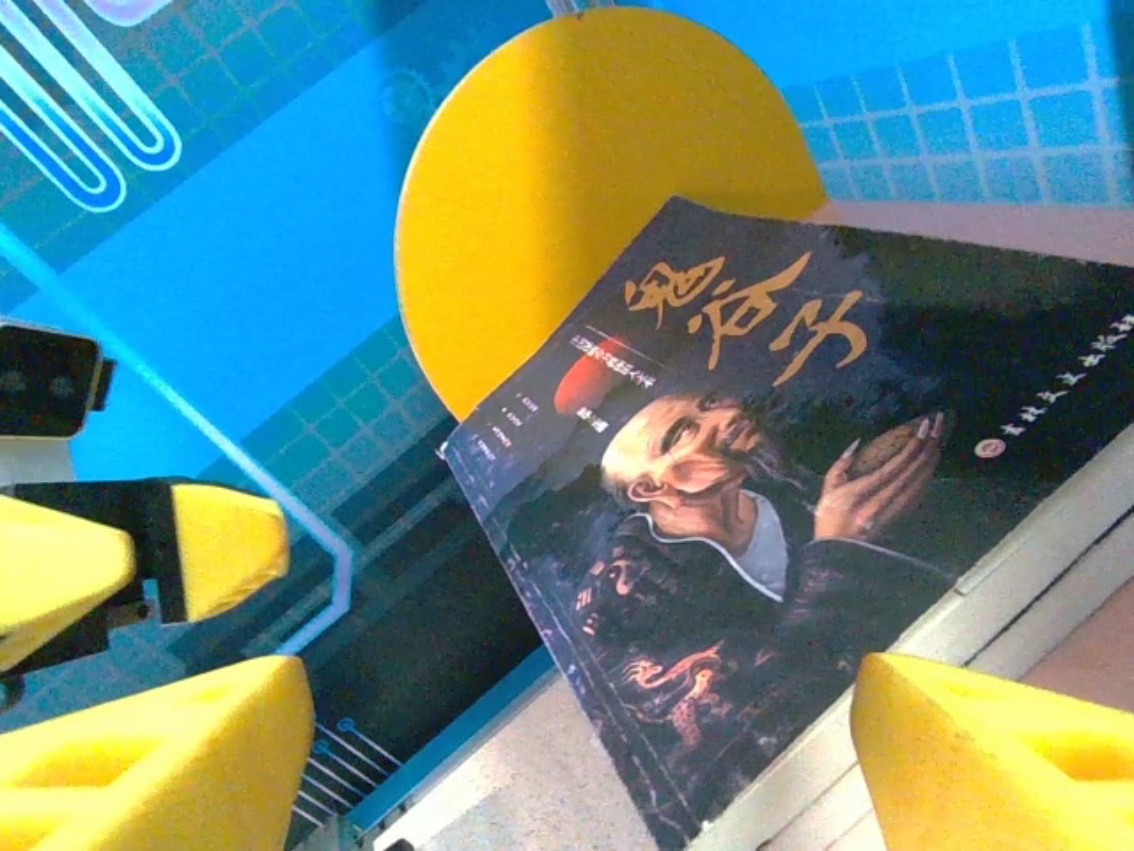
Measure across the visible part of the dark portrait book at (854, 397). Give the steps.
True size ≈ 14.6 cm
Endpoints: (558, 664), (1017, 252)
Size in the image = √((1017 − 558)² + (664 − 252)²) = 617 px
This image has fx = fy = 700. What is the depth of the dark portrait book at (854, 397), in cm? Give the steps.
Distance = focal length × true size / size in the image = 700 × 14.6 / 617 = 16.6 cm
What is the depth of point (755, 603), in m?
0.141
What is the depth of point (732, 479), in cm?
17.1
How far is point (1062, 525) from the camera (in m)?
0.120
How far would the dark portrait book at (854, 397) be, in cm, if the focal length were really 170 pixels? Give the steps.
Distance = focal length × true size / size in the image = 170 × 14.6 / 617 = 4.0 cm
